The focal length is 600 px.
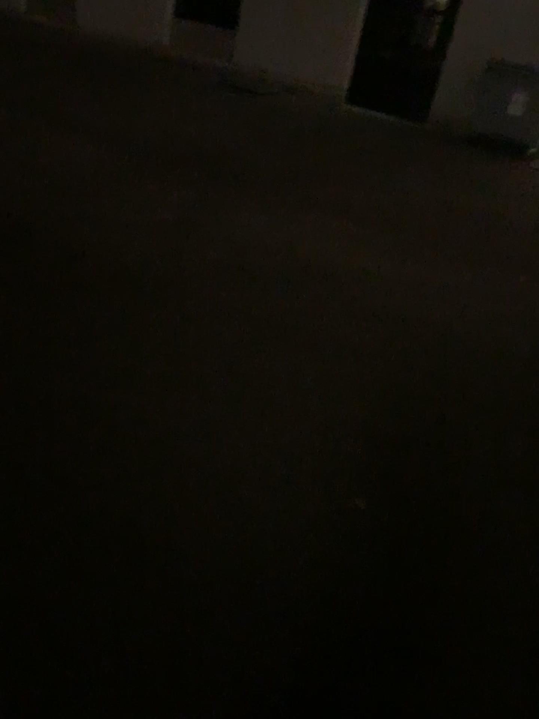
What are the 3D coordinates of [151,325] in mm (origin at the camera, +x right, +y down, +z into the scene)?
(-600, -133, 3084)

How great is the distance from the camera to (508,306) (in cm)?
405

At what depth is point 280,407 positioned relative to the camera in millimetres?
2590

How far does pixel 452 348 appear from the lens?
3342mm

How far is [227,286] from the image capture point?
3.66 meters

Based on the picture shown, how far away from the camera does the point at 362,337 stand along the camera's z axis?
331cm

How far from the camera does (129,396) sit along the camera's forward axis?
251 centimetres

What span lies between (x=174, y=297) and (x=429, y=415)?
1567 millimetres

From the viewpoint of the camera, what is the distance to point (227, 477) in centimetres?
214

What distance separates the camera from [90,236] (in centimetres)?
402

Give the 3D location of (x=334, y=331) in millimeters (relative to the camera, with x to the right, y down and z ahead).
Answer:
(362, -112, 3320)

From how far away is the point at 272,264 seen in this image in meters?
4.09

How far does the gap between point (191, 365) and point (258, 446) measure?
0.65m

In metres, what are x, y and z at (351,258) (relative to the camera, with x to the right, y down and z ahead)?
(0.60, -0.68, 4.41)
